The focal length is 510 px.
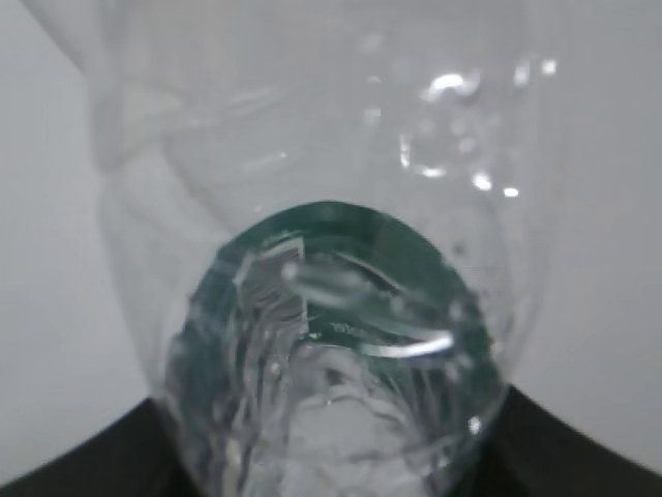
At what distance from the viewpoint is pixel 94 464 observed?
0.07 m

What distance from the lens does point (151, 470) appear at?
6.4cm

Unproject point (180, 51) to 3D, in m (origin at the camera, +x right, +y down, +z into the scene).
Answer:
(-0.105, -0.123, 0.351)

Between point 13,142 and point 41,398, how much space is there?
200mm

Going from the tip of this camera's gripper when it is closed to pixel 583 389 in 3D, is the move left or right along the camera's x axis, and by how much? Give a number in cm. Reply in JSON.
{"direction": "right", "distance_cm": 20.4}

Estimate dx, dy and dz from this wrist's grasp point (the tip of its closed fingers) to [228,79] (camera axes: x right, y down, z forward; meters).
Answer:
(-0.073, -0.131, 0.236)

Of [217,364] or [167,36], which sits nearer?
[217,364]

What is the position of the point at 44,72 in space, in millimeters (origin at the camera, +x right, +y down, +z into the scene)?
(-221, -120, 393)

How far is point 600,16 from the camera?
36.2cm

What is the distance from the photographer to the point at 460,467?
0.272 ft

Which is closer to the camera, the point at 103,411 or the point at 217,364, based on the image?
the point at 217,364

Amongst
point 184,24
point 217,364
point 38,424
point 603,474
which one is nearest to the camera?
point 603,474

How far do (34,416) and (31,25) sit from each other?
0.30 metres

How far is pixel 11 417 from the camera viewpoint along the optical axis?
0.25m

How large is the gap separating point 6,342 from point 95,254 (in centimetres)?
9.9

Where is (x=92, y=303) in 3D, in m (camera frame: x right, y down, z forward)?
(-0.157, 0.048, 0.334)

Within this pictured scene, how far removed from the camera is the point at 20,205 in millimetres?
341

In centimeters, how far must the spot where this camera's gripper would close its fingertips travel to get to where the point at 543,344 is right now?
34.2

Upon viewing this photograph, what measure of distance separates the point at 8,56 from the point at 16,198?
0.418 feet

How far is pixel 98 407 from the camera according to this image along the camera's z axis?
290mm

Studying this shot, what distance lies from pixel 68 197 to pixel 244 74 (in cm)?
16.1

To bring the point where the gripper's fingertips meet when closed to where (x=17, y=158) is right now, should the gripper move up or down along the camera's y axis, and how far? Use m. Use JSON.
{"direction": "up", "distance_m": 0.076}

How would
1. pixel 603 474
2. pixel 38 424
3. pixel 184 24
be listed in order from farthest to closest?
pixel 184 24 → pixel 38 424 → pixel 603 474

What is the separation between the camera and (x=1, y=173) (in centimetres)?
34.6

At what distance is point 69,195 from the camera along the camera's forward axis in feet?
1.25

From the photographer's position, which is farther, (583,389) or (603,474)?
(583,389)
